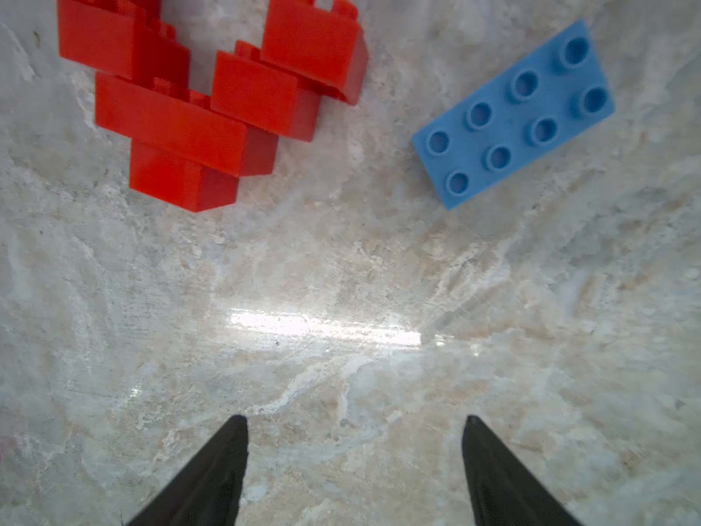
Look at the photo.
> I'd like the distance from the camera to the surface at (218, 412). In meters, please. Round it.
0.20 m
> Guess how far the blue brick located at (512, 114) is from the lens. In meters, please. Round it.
0.11 m
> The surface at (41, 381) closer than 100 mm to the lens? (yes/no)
No
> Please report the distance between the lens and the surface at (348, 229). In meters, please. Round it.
0.15 m
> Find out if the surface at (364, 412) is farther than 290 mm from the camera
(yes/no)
No
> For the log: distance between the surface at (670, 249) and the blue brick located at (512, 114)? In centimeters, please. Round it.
9 cm
